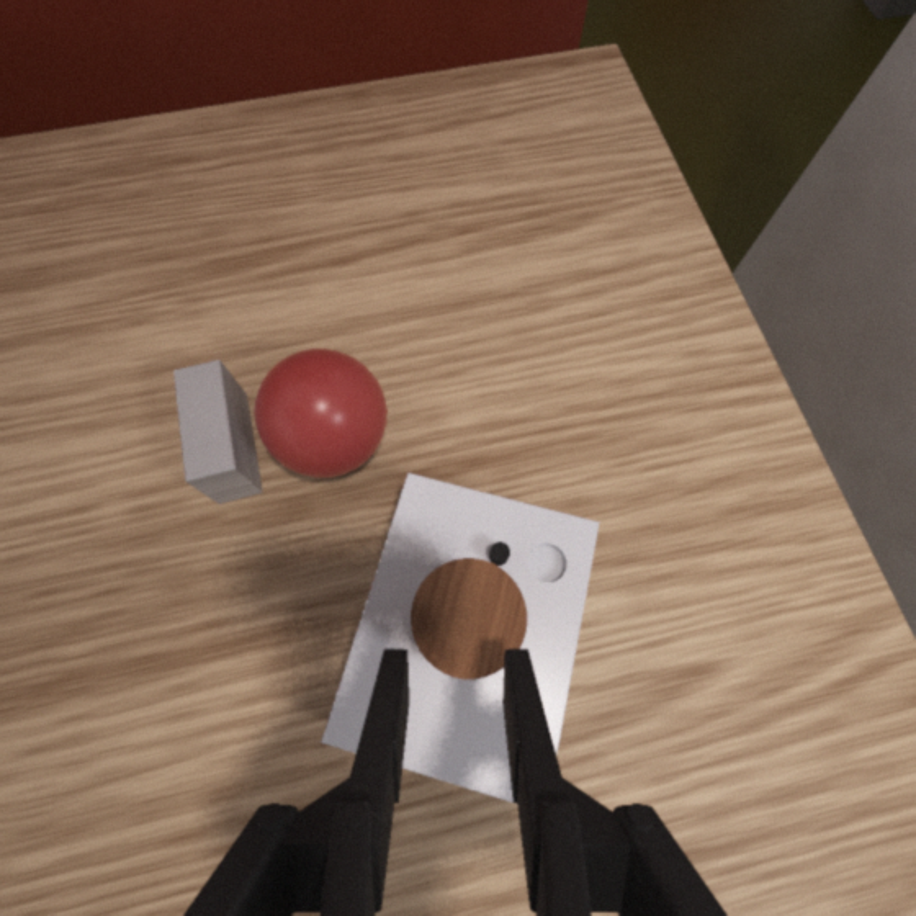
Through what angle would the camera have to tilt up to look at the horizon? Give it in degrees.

69

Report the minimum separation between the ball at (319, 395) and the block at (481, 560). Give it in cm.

2.7

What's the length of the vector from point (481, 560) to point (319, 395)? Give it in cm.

11.3

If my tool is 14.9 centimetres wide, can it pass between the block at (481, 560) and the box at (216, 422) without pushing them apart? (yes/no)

no

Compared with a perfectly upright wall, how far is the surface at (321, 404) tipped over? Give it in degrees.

67

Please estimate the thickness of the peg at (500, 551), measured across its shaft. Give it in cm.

0.9

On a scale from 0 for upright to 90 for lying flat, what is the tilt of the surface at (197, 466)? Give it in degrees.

89

